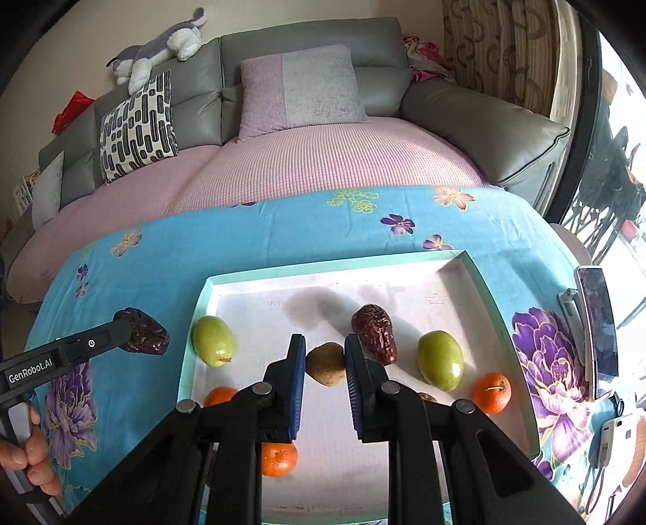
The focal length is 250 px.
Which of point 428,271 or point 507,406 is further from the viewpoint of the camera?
point 428,271

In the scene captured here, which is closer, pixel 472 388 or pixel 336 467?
pixel 336 467

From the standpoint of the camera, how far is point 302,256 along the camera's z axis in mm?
297

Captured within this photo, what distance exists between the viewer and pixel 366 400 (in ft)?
0.230

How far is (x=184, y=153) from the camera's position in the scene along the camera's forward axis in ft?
2.330

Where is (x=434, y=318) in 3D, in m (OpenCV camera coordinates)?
(0.111, 0.040, 0.223)

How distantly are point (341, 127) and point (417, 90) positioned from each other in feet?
1.342

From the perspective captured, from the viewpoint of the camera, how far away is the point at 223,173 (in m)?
0.494

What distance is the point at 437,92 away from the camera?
0.594 meters

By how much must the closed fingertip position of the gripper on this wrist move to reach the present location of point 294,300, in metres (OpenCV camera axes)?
(-0.029, -0.013, 0.123)

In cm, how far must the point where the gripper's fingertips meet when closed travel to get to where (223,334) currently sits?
11.1

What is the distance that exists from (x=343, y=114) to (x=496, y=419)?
2.499 feet

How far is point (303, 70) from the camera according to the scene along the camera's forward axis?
57.1cm

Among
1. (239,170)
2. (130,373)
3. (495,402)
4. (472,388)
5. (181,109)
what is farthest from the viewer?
(181,109)

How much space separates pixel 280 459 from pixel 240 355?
0.355 feet

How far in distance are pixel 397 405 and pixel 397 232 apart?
0.275 m

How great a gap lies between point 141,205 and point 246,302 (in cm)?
49.7

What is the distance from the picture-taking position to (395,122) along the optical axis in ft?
2.121

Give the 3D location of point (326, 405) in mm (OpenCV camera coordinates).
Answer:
(4, 104, 183)

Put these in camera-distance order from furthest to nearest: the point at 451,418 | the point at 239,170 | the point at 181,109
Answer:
the point at 181,109 > the point at 239,170 > the point at 451,418

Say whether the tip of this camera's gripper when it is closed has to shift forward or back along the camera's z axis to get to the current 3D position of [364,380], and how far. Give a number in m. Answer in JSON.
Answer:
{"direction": "back", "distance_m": 0.051}

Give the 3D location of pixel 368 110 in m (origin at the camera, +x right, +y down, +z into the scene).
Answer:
(0.168, -0.610, 0.740)

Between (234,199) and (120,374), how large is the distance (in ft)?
1.190

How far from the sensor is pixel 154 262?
0.322 metres

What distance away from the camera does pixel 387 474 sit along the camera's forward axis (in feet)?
0.461

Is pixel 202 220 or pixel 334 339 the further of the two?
pixel 202 220

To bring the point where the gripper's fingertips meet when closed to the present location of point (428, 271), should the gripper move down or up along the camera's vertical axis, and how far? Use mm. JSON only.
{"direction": "up", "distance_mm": 43}
